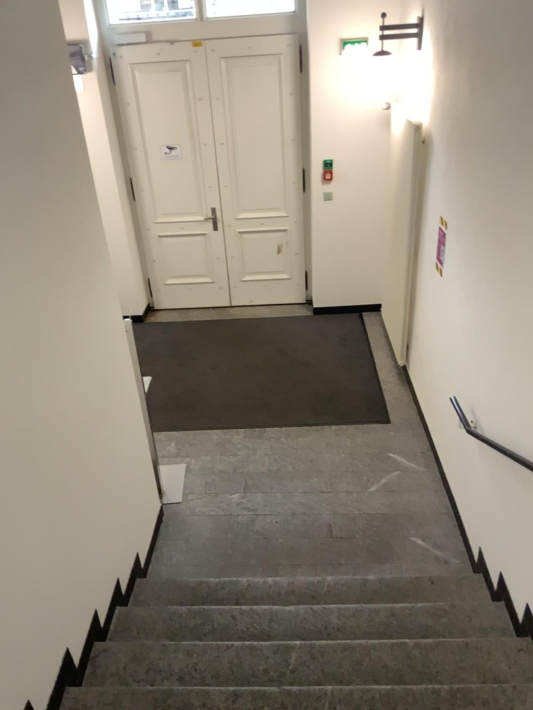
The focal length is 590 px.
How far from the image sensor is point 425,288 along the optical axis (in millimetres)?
4598

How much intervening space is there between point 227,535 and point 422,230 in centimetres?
274

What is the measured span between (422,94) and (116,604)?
13.0ft

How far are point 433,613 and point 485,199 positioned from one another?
2.06 meters

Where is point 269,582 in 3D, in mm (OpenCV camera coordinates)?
(22, 1281, 3211)

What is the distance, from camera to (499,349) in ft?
9.38

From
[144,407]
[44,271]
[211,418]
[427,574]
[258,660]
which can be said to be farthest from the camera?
[211,418]

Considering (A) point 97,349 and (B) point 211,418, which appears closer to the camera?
(A) point 97,349

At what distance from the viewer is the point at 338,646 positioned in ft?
8.47

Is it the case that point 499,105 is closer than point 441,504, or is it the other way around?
point 499,105

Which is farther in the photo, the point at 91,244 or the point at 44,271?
the point at 91,244

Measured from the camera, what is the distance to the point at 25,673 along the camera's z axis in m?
1.98

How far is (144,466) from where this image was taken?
3.52 meters

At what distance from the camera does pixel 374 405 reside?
4902 mm

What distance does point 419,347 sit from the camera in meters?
4.83

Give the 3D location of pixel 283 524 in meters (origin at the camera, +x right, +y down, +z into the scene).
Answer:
(0.12, 1.15, 3.82)

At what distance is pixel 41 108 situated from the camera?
221cm

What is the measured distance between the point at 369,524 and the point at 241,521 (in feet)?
2.71

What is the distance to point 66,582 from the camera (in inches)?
90.7

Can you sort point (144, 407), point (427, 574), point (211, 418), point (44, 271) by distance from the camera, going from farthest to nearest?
point (211, 418) → point (144, 407) → point (427, 574) → point (44, 271)

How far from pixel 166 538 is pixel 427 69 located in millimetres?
3682

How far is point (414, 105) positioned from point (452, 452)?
2.62 metres

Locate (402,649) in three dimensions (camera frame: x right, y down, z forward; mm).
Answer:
(592, 1303, 2545)
